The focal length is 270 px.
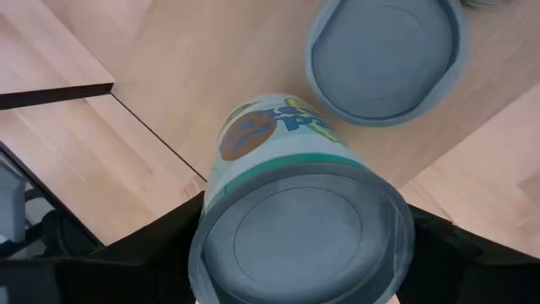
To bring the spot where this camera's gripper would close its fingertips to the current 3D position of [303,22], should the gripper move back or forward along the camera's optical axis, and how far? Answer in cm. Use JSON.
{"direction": "forward", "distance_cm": 4.7}

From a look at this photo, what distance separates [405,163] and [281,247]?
11.1 cm

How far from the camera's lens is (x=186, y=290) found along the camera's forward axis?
0.08 meters

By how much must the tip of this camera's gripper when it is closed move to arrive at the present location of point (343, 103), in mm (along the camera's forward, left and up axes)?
(25, -27, 43)

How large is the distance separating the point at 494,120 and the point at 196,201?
0.624 feet

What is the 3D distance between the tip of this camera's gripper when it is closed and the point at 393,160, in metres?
0.09

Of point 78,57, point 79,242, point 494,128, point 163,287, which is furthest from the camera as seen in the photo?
point 79,242

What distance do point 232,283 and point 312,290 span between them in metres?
0.03

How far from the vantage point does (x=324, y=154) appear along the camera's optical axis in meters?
0.07

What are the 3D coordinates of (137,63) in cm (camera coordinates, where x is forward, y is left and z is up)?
(19.8, 9.5, 6.5)

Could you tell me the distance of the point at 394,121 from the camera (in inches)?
5.15

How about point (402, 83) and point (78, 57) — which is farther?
point (78, 57)

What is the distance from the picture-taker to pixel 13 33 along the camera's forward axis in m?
0.28

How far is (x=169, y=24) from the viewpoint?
181 millimetres

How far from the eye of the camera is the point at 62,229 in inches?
13.86

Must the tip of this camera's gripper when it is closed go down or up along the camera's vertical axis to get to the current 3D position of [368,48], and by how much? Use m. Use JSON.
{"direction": "up", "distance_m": 0.067}

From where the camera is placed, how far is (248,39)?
169 millimetres

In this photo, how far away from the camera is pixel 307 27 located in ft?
0.51

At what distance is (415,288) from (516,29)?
0.13 m

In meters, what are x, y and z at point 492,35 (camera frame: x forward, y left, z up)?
(0.132, -0.109, 0.057)

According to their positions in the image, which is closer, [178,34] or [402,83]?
[402,83]

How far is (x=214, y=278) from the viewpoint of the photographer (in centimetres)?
8.4

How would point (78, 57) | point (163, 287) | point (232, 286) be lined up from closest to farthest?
1. point (163, 287)
2. point (232, 286)
3. point (78, 57)

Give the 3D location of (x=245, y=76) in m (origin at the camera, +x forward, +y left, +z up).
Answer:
(0.176, 0.014, 0.050)

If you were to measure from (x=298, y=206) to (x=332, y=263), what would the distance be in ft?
0.08

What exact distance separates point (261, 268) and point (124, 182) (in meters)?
0.26
